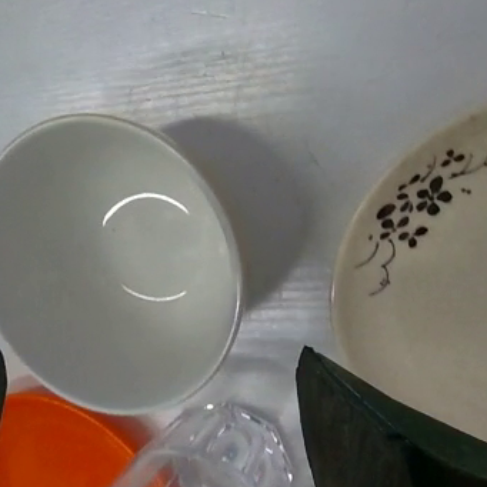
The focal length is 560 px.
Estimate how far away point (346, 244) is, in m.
0.217
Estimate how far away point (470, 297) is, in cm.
21.5
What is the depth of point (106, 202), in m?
0.271
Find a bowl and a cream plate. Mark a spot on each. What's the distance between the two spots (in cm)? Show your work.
Bowl: at (110, 274), depth ≈ 28.2 cm
Cream plate: at (473, 307), depth ≈ 21.5 cm
Difference across the image ≈ 14.7 cm
Depth difference = 28.2 − 21.5 = 6.7 cm
Straight-line distance = √(difference across the image² + depth difference²) = √(14.7² + 6.7²) = 16.2 cm
